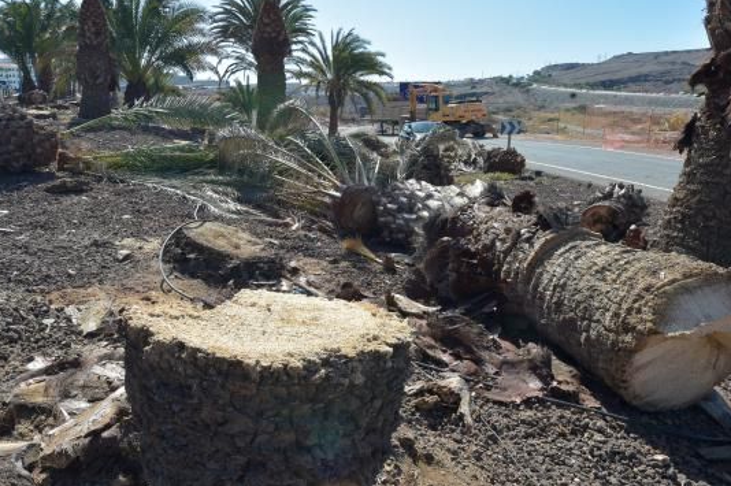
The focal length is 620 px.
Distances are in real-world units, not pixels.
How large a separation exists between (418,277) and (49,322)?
9.87 ft

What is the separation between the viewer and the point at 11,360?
11.4 feet

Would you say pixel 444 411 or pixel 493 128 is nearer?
pixel 444 411

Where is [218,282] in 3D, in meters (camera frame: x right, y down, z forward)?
(-1.27, 0.34, 5.22)

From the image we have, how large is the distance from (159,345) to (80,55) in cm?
1905

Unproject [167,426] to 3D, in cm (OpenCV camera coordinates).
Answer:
(-65, 60, 198)

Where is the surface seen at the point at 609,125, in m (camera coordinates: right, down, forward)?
(14.78, -7.22, 39.83)

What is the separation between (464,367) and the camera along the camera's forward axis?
158 inches

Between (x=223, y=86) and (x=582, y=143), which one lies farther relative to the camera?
(x=582, y=143)

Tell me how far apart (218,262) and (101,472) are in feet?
10.0

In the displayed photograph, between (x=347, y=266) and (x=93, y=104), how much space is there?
15.1m

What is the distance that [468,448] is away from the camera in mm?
3200

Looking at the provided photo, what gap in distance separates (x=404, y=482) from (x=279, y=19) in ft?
54.6

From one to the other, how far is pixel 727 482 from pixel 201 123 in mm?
8920

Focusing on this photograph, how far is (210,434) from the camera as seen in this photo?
1924 mm

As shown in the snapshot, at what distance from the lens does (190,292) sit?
4883mm

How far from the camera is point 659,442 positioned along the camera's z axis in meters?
3.52

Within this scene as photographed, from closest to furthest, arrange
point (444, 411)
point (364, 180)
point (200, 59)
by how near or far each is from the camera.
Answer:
point (444, 411) < point (364, 180) < point (200, 59)

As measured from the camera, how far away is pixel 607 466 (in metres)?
3.26

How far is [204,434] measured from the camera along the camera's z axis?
6.34 ft

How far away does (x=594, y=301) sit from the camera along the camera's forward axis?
388 cm

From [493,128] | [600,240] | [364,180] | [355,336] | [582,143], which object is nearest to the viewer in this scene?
[355,336]

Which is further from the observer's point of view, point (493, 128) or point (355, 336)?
point (493, 128)
